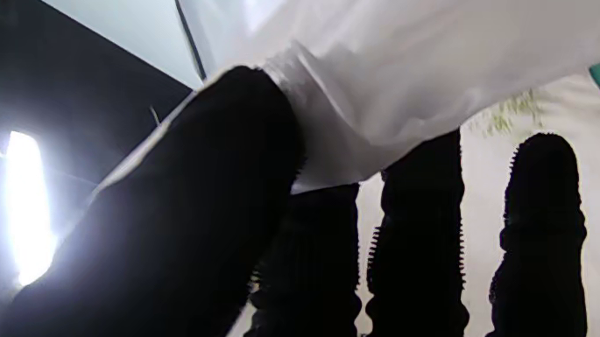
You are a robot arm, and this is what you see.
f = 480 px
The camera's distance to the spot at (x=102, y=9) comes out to 3.07 metres.
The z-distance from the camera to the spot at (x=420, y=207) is 0.12 metres.
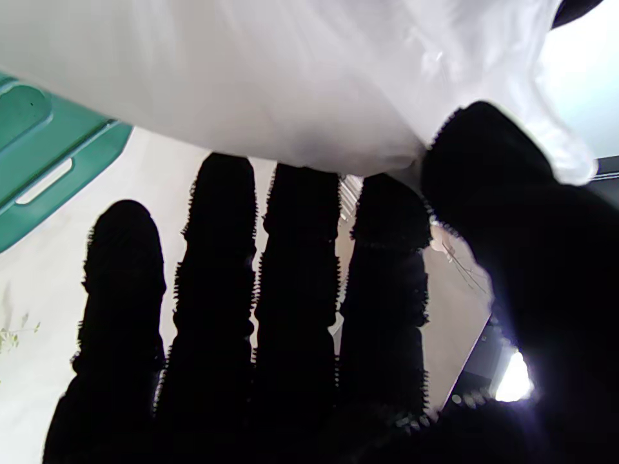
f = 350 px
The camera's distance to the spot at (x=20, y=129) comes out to 0.19 metres.
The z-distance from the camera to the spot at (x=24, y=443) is 0.50 metres.
